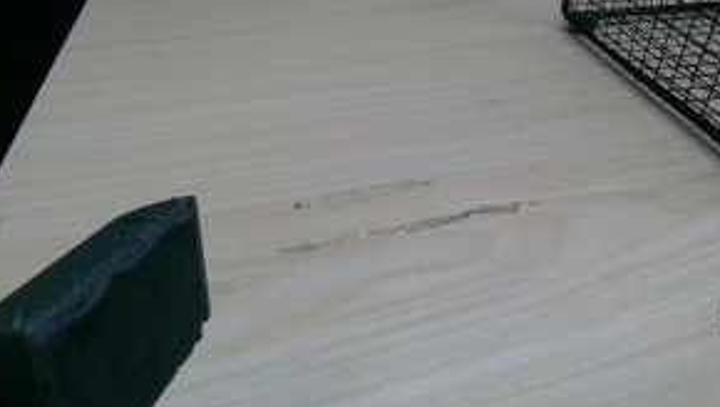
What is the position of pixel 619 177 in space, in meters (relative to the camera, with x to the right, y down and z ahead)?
(0.116, -0.012, 0.229)

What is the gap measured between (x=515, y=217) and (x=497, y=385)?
0.254 ft

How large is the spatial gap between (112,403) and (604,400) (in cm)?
13.4

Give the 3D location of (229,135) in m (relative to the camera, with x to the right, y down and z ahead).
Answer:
(-0.064, -0.034, 0.277)

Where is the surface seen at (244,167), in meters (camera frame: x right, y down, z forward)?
(-0.052, -0.017, 0.255)

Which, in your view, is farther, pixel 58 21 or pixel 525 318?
pixel 58 21

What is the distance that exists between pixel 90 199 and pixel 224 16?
21.5 cm

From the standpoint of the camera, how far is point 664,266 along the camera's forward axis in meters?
0.188

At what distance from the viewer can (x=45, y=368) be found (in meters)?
0.058

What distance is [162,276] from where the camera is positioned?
78 mm

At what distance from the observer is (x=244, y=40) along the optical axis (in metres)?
0.370

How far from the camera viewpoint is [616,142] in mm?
251

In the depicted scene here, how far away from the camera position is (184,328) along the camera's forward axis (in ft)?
0.276

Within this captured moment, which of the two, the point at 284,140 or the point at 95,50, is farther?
the point at 95,50

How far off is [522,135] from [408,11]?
186 millimetres

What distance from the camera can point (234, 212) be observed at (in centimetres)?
23.0

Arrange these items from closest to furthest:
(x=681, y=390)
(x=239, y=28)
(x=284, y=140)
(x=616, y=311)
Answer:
(x=681, y=390)
(x=616, y=311)
(x=284, y=140)
(x=239, y=28)

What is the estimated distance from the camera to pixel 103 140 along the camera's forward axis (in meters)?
0.280

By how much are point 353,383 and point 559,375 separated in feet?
0.203

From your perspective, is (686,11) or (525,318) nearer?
(525,318)

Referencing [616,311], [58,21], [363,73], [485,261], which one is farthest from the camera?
[58,21]

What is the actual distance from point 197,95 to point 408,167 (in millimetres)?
138

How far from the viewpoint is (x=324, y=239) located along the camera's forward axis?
0.213 metres
